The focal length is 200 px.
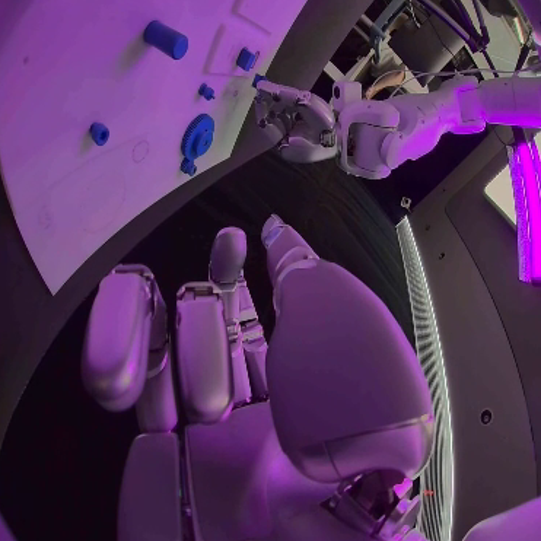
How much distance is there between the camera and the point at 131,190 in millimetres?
202

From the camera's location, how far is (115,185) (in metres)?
0.17

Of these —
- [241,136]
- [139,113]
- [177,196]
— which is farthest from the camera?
[241,136]

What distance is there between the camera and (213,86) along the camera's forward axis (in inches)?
8.49

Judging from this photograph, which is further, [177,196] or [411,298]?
[411,298]

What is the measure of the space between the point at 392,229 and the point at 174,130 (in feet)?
9.43

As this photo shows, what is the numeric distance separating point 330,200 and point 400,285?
38.42 inches

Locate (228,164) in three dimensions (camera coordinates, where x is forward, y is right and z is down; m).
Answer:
(0.452, -0.104, -0.208)

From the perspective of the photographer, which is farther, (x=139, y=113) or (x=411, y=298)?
(x=411, y=298)

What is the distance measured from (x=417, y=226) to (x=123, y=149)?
2916 millimetres

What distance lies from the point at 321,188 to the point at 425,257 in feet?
4.45

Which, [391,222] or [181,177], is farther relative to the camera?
[391,222]

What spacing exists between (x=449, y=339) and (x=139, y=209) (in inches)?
70.44

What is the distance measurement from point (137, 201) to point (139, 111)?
0.11 meters

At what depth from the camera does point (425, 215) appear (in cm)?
213.6

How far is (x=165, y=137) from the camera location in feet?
0.67

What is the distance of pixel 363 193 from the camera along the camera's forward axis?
2294 millimetres

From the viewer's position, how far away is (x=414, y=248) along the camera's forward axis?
198.4 centimetres

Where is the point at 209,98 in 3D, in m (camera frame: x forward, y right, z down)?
(0.206, -0.078, -0.172)

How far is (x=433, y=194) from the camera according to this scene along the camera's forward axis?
2.16m

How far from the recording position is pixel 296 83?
17.56 inches

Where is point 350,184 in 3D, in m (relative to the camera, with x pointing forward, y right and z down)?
(2.118, 0.930, -0.824)

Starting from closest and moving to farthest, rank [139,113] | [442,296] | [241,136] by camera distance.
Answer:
[139,113] < [241,136] < [442,296]
